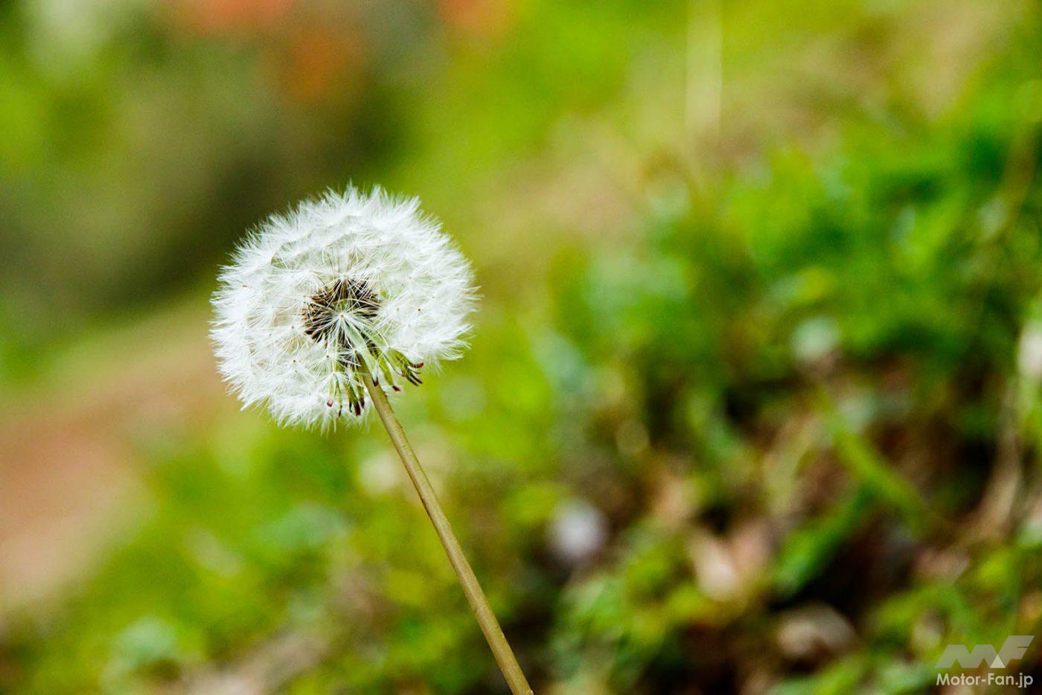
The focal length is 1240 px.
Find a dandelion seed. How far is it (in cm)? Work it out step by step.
Position in the image: (339, 304)
Edges: (220, 364), (453, 246)
Apparent size = √((453 - 220)² + (364 - 246)²) = 261 px
Physical size ≈ 4.5 cm
Distance = focal length × physical size / apparent size = 1240 × 4.5 / 261 = 21.4 cm
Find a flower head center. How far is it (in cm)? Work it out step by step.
Position in the image: (340, 309)
Edges: (304, 326), (374, 292)
Apparent size = √((374 - 304)² + (326 - 292)²) = 78 px
Physical size ≈ 1.3 cm
Distance = focal length × physical size / apparent size = 1240 × 1.3 / 78 = 20.7 cm
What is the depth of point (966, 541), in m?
0.291
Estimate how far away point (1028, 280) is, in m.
0.310
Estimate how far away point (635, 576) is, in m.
0.308
